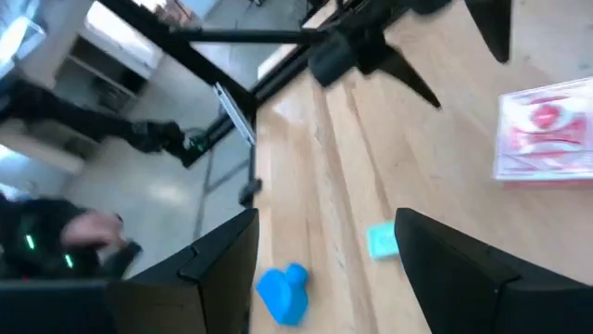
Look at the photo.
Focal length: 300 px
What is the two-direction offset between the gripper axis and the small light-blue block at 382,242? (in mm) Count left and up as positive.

(-76, -122)

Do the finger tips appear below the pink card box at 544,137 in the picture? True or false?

True.

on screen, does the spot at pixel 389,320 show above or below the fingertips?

Below.

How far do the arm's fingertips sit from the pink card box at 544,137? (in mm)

239

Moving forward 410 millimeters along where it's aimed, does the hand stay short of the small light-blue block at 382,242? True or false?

False.

